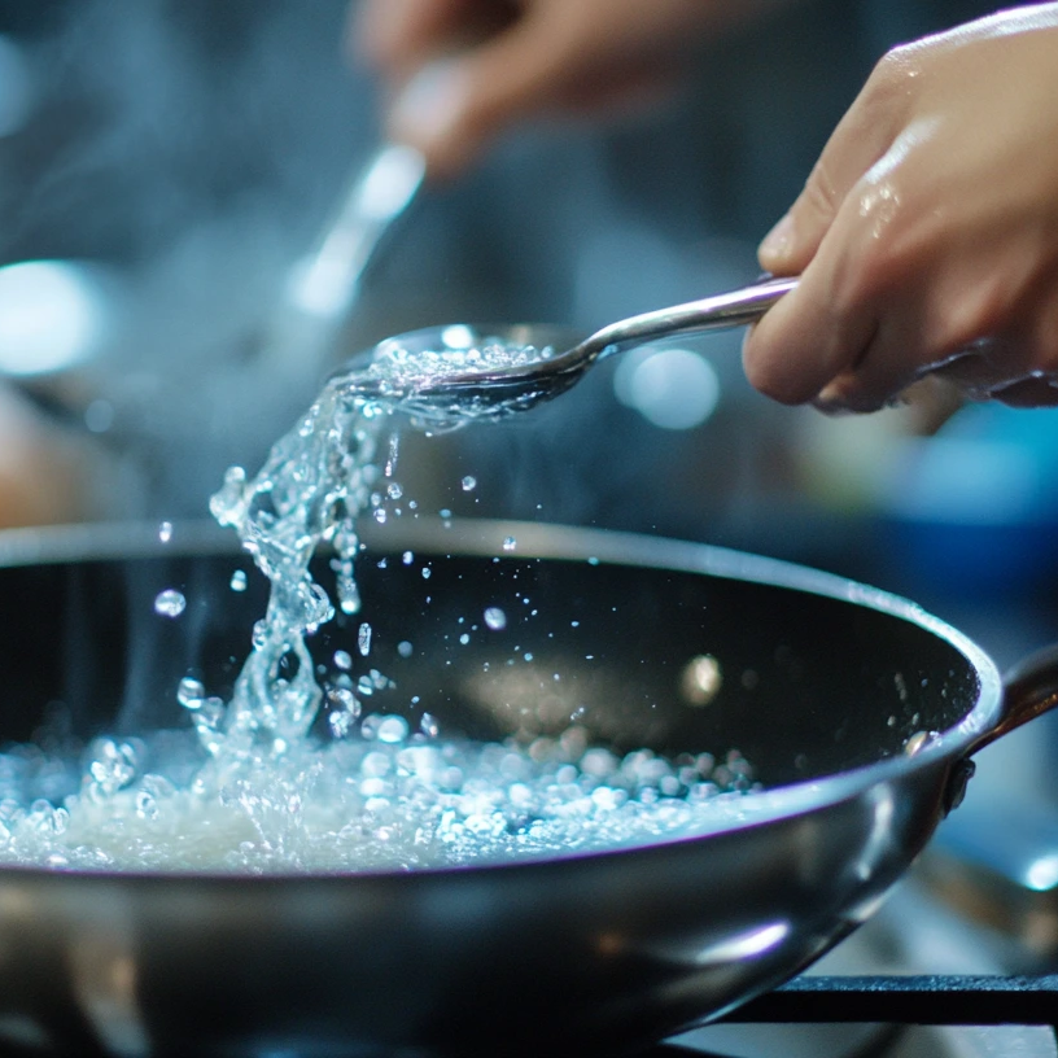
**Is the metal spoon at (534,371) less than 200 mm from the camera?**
nope

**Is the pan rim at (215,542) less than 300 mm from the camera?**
nope

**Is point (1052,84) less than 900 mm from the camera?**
yep

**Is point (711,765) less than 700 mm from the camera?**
yep

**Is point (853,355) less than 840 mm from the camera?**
yep

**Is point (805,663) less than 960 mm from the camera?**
yep

